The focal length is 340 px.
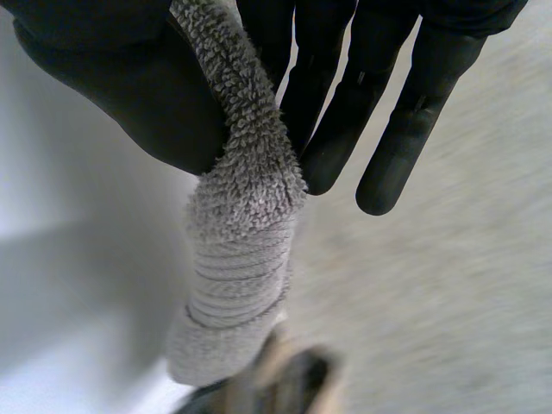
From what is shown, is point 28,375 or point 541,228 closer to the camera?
point 28,375

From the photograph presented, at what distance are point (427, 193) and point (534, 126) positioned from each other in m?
0.181

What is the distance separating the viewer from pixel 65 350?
0.772 feet

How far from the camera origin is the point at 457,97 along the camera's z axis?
1.739ft

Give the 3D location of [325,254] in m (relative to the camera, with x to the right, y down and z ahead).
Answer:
(0.093, 0.090, 0.604)

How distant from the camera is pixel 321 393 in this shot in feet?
0.912

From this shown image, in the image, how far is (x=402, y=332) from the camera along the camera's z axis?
58.6 cm

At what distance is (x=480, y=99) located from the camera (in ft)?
1.716

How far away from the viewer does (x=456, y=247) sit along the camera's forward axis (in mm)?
552

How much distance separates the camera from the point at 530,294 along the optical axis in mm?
533

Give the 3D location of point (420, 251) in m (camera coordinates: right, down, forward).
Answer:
(0.246, 0.079, 0.566)

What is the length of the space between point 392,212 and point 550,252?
0.798ft

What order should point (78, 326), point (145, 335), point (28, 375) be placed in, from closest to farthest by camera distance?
point (28, 375) < point (78, 326) < point (145, 335)

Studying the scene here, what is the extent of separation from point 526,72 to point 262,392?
22.53 inches

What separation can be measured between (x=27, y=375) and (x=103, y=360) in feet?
0.183

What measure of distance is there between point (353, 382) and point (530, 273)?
0.348 metres

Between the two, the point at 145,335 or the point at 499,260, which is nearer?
the point at 145,335

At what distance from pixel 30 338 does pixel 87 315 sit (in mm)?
45

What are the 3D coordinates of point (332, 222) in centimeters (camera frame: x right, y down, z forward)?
(10.4, 3.3, 59.6)

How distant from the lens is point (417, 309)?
0.577m

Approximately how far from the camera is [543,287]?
0.528m

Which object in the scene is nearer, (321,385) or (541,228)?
(321,385)

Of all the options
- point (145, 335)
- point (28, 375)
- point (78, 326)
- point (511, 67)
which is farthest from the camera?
point (511, 67)
